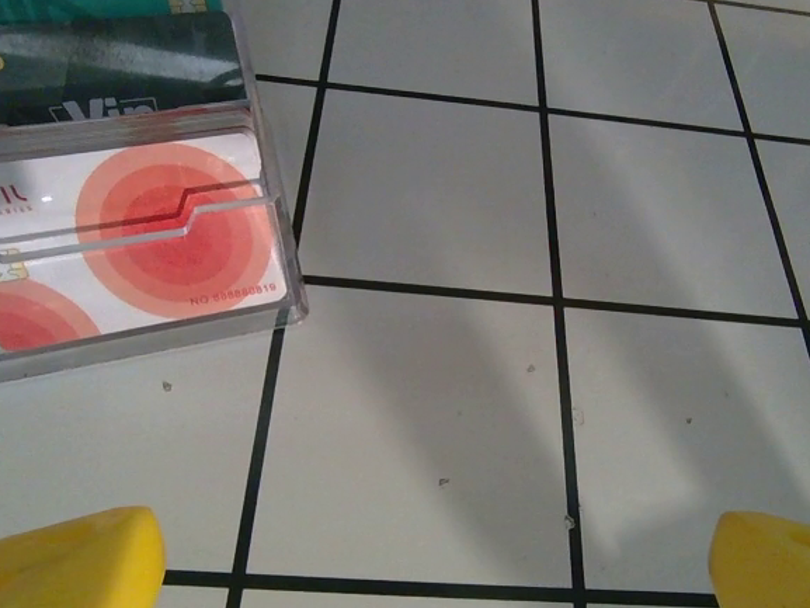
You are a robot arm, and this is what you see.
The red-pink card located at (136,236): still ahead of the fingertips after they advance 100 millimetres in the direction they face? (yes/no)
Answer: No.
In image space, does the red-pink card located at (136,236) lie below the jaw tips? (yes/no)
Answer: No.
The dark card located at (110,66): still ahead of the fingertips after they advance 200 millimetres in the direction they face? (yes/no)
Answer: No.
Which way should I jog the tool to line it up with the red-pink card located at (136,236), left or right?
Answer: From what I can see, left.
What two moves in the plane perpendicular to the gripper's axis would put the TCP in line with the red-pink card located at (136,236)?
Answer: The gripper should go 83 millimetres left and 29 millimetres up.
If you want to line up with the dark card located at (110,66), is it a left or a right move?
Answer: My answer: left.
